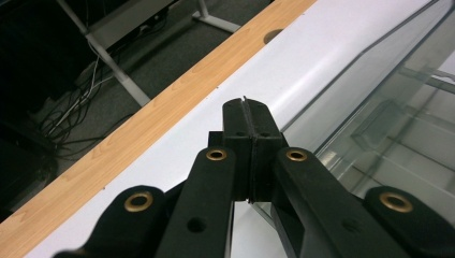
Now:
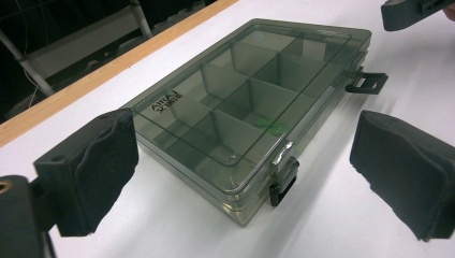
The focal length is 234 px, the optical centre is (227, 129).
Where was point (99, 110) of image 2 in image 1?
[197, 143]
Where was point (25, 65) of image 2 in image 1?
[89, 37]
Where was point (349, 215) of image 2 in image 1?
out of view
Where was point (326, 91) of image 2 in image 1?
out of view
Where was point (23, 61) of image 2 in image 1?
[87, 34]
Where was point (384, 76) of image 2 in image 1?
out of view
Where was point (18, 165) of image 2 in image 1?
hidden
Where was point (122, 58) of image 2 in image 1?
[202, 65]
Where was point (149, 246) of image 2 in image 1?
out of view
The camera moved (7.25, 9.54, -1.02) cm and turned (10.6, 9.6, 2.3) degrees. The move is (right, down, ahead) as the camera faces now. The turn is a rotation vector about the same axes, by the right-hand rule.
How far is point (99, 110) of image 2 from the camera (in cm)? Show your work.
In image 1: (197, 143)
Lens distortion: small
Without the rotation = (197, 143) rotated by (-10.6, -9.6, -2.3) degrees = (156, 191)
Parallax in y = 191 - 110 = 81 px
Pixels from centre = 191 - 129 = 62 px
Depth = (focal length * move down - pixels from centre * move ahead) / parallax = (234 * 9.54 - 62 * (-1.02)) / 81 = (2232.36 - (-63.24)) / 81 = 2295.6 / 81 = 28.3 cm
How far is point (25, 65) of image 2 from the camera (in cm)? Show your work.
In image 1: (89, 37)
Lens distortion: small
Without the rotation = (89, 37) rotated by (-10.6, -9.6, -2.3) degrees = (37, 83)
Parallax in y = 83 - 65 = 18 px
Pixels from centre = 83 - 129 = -46 px
Depth = (focal length * move down - pixels from centre * move ahead) / parallax = (234 * 9.54 - (-46) * (-1.02)) / 18 = (2232.36 - 46.92) / 18 = 2185.44 / 18 = 121.4 cm
